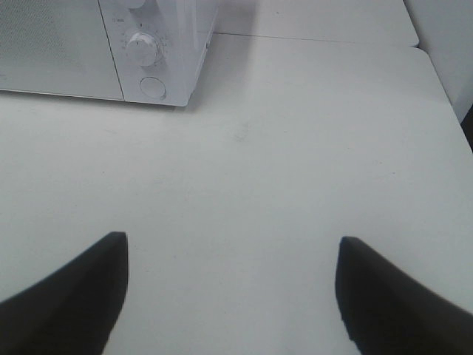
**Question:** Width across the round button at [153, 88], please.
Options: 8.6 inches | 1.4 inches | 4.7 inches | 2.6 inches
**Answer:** 1.4 inches

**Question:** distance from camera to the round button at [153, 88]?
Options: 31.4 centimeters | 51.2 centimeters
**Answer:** 51.2 centimeters

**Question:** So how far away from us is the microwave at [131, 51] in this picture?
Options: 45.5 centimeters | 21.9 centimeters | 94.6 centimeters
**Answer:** 45.5 centimeters

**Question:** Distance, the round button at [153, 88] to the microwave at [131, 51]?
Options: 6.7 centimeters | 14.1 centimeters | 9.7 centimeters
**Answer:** 6.7 centimeters

